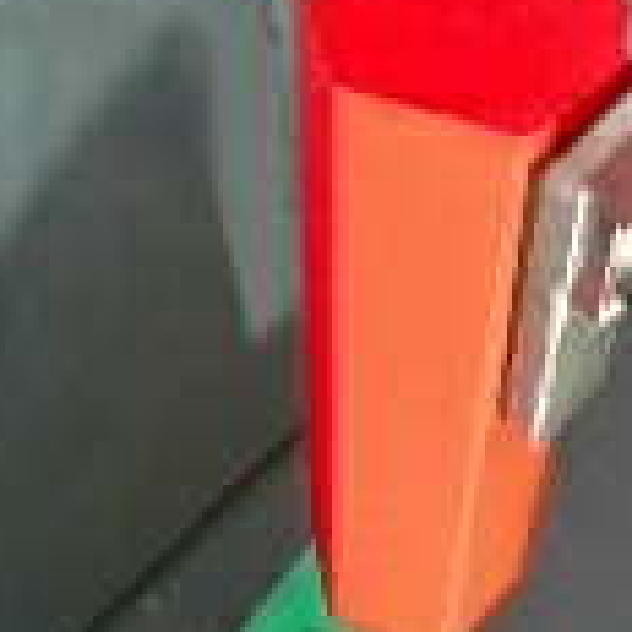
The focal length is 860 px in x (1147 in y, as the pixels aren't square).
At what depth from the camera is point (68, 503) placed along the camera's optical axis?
39.5cm

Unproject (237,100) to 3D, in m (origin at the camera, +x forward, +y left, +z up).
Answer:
(0.442, 0.038, 0.079)

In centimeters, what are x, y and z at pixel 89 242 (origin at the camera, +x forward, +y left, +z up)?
(40.6, 10.3, 2.4)

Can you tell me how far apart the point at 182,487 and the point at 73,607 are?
0.065 metres

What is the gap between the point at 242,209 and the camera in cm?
44.0

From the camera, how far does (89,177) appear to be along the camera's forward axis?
16.05 inches

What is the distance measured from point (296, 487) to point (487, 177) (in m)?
0.343

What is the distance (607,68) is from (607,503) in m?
0.338

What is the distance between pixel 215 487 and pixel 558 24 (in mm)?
333

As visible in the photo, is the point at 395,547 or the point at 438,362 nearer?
the point at 438,362

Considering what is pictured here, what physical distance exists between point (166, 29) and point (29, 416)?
0.498 ft

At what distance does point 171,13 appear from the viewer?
0.429 metres

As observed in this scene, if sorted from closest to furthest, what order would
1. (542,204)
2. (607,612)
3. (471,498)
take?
(542,204), (471,498), (607,612)

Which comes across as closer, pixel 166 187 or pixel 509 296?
pixel 509 296

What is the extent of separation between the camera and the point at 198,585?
41.1cm

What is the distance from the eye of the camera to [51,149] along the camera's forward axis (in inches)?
15.76

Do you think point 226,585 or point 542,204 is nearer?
point 542,204

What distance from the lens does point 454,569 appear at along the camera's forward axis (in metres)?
0.143

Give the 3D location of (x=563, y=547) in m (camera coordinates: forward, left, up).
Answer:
(0.405, -0.122, -0.085)

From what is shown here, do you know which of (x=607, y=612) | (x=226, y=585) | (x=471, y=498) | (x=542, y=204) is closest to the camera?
(x=542, y=204)

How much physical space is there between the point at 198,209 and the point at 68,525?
12.9 centimetres

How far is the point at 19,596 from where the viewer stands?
15.08 inches

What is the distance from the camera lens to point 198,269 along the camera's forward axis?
428 mm
